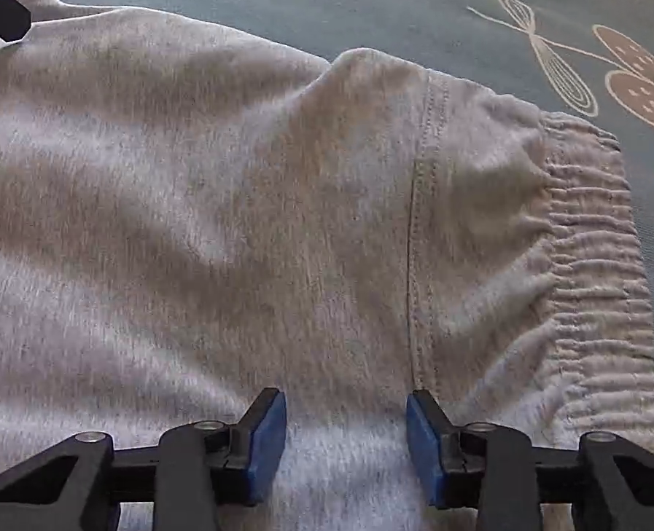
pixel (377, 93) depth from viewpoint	0.175 meters
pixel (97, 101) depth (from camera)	0.188 meters
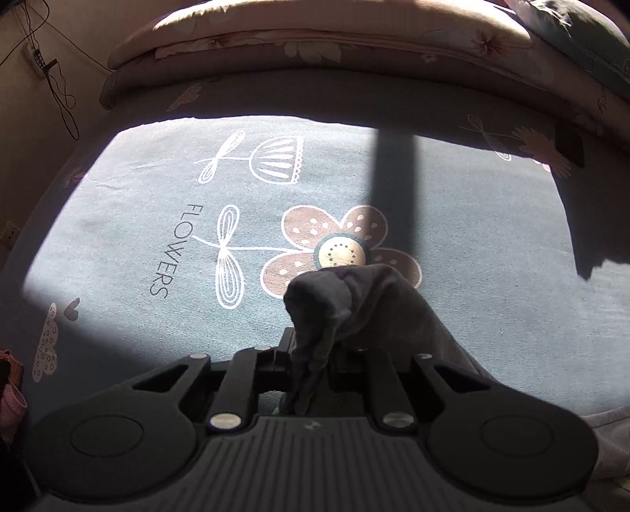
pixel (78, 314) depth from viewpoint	0.317 meters
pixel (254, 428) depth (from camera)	0.057 meters
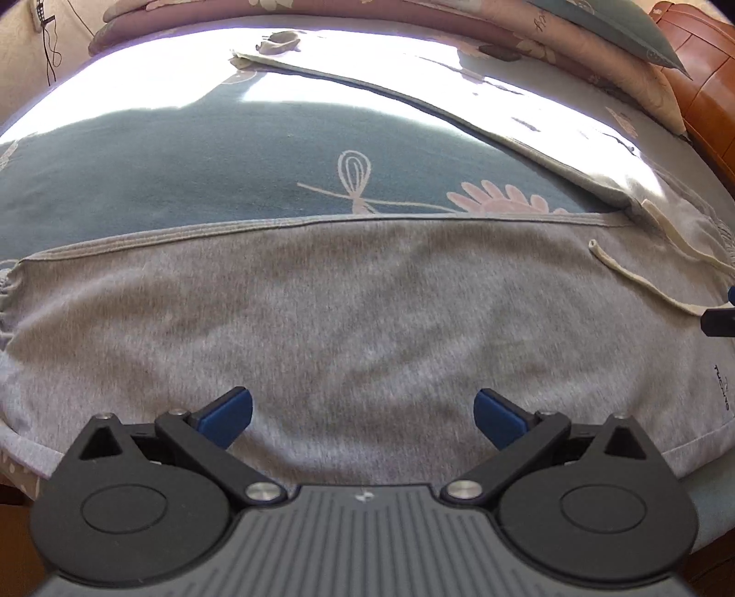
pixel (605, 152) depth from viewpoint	0.363 meters
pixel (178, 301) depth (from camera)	0.183 meters
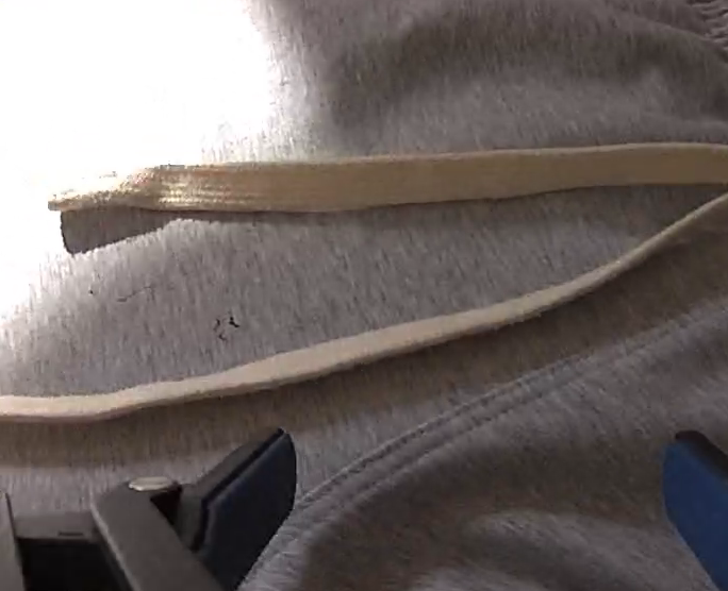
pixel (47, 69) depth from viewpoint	0.263 meters
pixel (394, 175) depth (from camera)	0.231 meters
